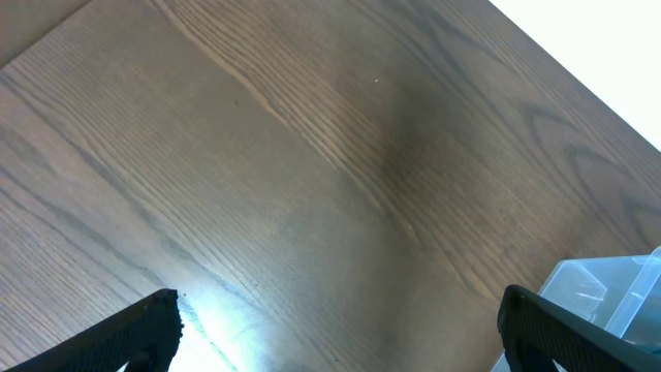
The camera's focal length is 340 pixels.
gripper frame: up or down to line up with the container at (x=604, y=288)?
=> Move the gripper down.
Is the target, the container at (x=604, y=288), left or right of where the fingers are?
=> Right!
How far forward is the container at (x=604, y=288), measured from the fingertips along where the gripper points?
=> Close to 21 centimeters.
